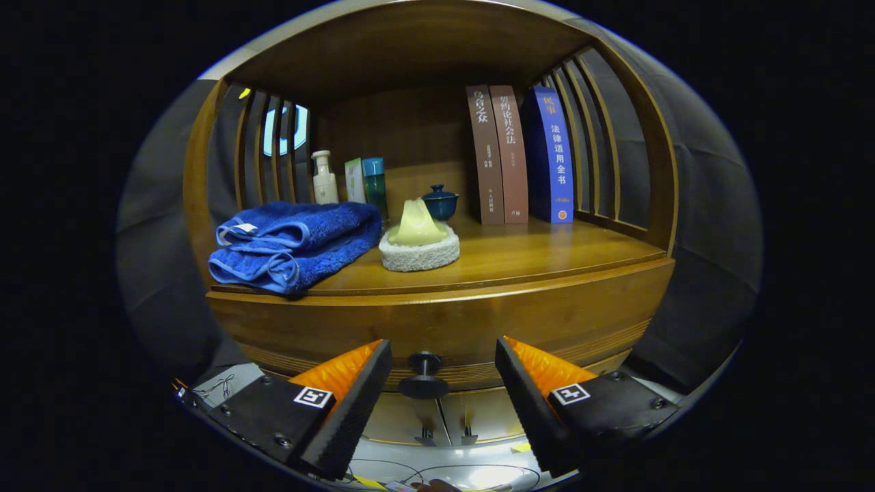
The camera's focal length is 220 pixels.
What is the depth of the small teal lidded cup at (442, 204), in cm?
37.7
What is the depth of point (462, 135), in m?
0.423
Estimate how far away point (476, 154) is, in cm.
28.8
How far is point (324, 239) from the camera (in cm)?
18.3
